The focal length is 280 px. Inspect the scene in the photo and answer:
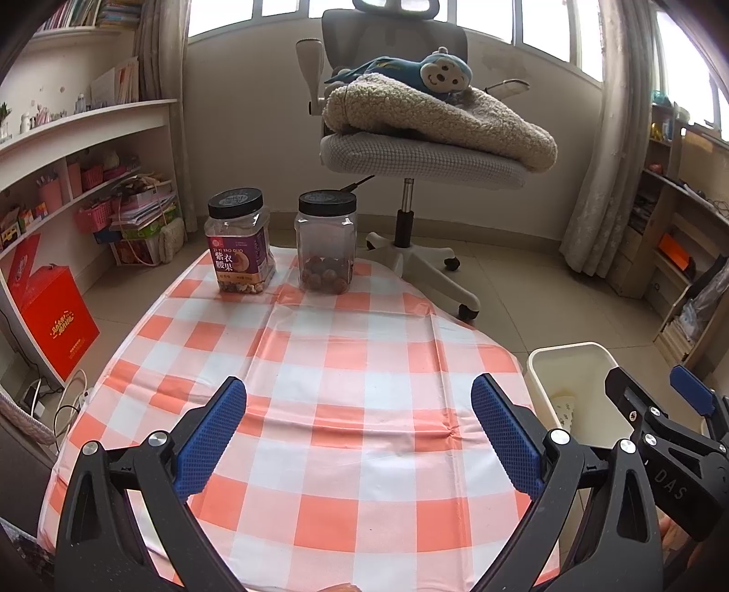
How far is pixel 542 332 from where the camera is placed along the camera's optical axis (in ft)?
2.669

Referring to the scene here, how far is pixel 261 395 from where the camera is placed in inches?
12.29

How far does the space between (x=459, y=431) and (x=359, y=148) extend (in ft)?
1.516

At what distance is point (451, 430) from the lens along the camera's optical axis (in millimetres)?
280

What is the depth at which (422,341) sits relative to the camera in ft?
1.297

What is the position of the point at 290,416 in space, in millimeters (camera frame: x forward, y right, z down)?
(292, -77, 130)

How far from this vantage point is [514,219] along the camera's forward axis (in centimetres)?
125.8

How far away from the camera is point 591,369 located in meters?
0.394

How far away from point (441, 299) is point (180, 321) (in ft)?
2.526

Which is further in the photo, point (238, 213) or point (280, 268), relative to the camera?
point (280, 268)

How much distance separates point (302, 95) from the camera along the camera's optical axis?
0.955 metres

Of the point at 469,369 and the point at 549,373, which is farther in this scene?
the point at 549,373

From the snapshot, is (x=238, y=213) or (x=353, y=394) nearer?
(x=353, y=394)

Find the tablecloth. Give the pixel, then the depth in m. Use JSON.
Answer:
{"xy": [319, 363], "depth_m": 0.358}

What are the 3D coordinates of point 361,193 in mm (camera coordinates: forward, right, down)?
(1244, 12, -503)

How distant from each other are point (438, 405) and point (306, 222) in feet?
1.034

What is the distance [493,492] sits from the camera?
21.7 cm

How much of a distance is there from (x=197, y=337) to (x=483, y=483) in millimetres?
428
